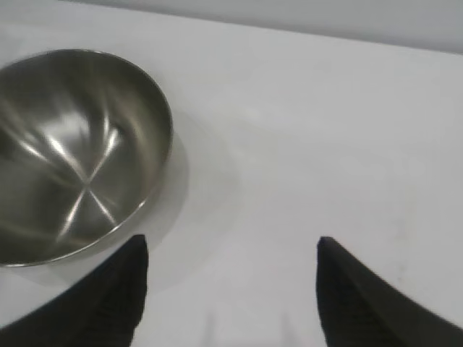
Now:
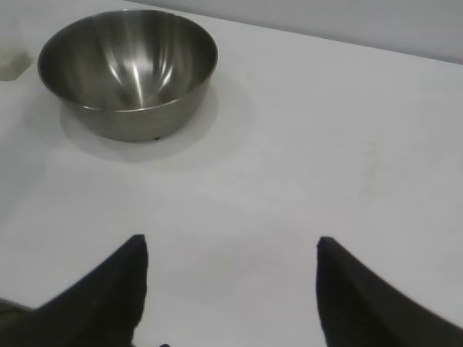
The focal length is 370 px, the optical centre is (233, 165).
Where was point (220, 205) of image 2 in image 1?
out of view
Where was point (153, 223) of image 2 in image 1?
out of view
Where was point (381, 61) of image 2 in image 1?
[399, 68]
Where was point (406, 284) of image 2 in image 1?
out of view
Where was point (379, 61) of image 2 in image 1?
[396, 70]
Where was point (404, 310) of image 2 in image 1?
on the gripper
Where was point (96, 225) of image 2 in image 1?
out of view
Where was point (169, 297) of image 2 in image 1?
out of view
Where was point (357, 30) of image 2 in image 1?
[363, 20]
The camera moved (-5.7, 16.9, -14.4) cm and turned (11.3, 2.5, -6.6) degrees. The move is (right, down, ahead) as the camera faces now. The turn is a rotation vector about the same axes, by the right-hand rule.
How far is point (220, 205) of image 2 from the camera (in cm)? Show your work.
Match in image 1: out of view, so can't triangulate
Depth by eye: about 41.3 cm
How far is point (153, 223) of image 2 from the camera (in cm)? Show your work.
Match in image 1: out of view, so can't triangulate
Depth by eye: about 39.4 cm
